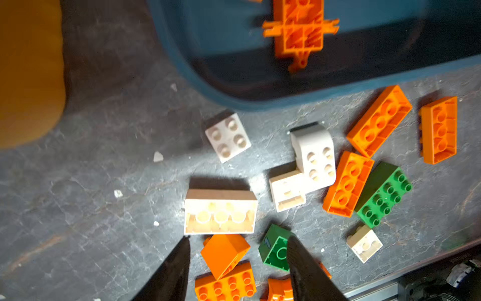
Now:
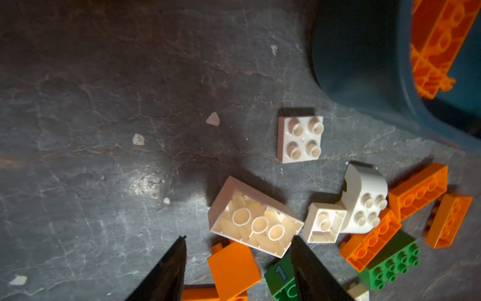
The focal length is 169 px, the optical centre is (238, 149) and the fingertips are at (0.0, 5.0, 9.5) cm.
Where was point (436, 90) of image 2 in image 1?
[321, 39]
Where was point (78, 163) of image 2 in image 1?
[92, 223]
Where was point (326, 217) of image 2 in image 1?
[285, 186]
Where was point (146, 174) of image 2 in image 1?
[134, 212]
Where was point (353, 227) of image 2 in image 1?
[316, 183]
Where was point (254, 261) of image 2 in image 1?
[240, 241]
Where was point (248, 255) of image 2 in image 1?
[226, 240]
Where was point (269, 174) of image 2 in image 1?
[222, 173]
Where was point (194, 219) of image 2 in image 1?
[181, 228]
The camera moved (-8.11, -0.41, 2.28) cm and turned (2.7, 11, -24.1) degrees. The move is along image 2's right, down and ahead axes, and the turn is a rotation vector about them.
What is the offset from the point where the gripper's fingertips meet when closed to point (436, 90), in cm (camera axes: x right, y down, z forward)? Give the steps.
Same point in image 1: (321, 39)
Lens distortion: small
Corrected for the turn = (321, 39) rotated by (-2.7, -11, 24.1) degrees = (314, 91)
Parallax in x = 314 - 436 = -122 px
Pixels from centre = 314 - 238 = 76 px
Depth = (focal length * move right - pixels from centre * move ahead) / parallax = (169 * (-8.11) - 76 * 2.28) / (-122) = (-1370.59 - 173.28) / (-122) = -1543.87 / (-122) = 12.7 cm
Right of the camera: about 15.0 cm
Down from the camera: about -4.1 cm
From the fingertips = (right, down, depth) - fingertips = (15.0, -4.1, 12.7) - (0.0, 5.0, 9.5) = (15.0, -9.1, 3.2) cm
If I closed now, would that point be between the fingertips? no
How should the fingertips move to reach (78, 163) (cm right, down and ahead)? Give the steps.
Same point in image 1: (92, 223)
Lens distortion: small
Corrected for the turn = (92, 223) rotated by (-2.7, -11, 24.1) degrees = (-6, 160)
Parallax in x = -6 - 78 = -84 px
Pixels from centre = -6 - 238 = -244 px
Depth = (focal length * move right - pixels from centre * move ahead) / parallax = (169 * (-8.11) - (-244) * 2.28) / (-84) = (-1370.59 - (-556.32)) / (-84) = -814.27 / (-84) = 9.7 cm
Right of the camera = (x - centre x) * depth / focal length = (78 - 238) * 9.7 / 169 = -9.2 cm
Down from the camera = (y - centre y) * depth / focal length = (163 - 149) * 9.7 / 169 = 0.8 cm
From the fingertips = (right, down, depth) - fingertips = (-9.2, 0.8, 9.7) - (0.0, 5.0, 9.5) = (-9.2, -4.2, 0.2) cm
If I closed now, would that point be between the fingertips? no
